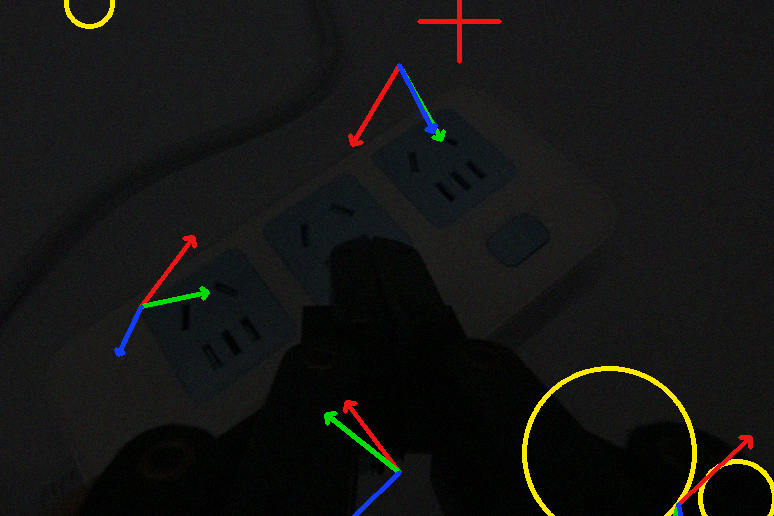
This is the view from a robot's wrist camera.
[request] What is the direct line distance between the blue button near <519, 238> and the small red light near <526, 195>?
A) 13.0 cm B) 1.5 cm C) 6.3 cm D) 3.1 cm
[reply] B
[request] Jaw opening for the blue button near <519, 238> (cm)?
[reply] 1.1 cm
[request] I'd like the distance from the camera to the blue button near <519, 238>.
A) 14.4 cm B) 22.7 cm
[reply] A
